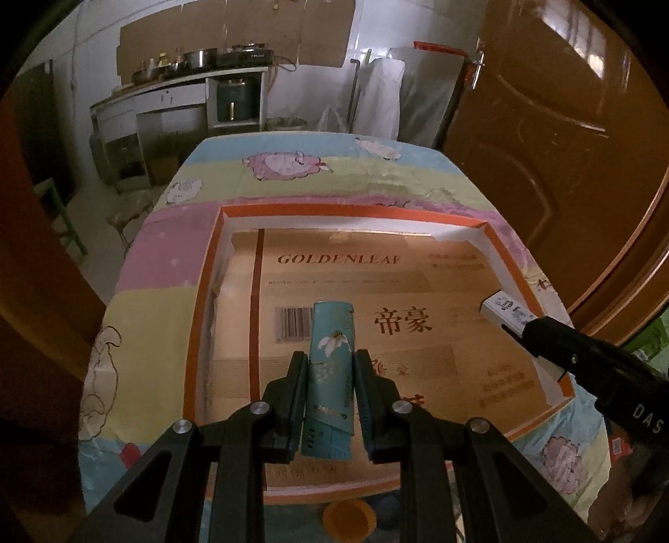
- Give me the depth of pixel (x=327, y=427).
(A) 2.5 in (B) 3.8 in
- (B) 3.8 in
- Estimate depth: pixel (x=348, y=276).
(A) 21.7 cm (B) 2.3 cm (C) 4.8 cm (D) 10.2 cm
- (A) 21.7 cm
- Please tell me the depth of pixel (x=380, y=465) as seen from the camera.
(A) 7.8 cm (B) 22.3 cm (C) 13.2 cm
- (C) 13.2 cm
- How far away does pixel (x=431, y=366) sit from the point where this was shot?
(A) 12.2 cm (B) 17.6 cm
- (B) 17.6 cm
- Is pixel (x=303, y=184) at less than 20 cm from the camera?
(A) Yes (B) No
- (B) No
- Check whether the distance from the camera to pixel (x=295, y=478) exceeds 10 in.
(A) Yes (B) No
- (B) No
